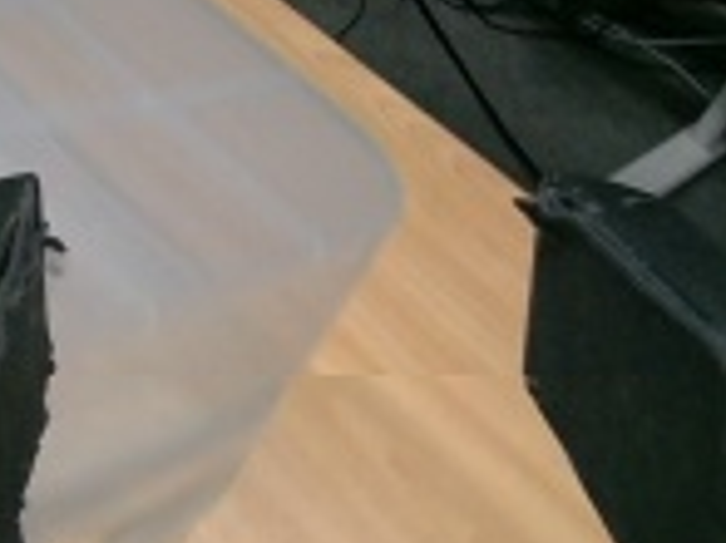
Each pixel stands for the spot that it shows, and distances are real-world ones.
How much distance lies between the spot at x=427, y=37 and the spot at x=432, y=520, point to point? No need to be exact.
149cm
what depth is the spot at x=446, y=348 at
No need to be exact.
44cm
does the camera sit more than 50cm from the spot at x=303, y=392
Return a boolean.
false
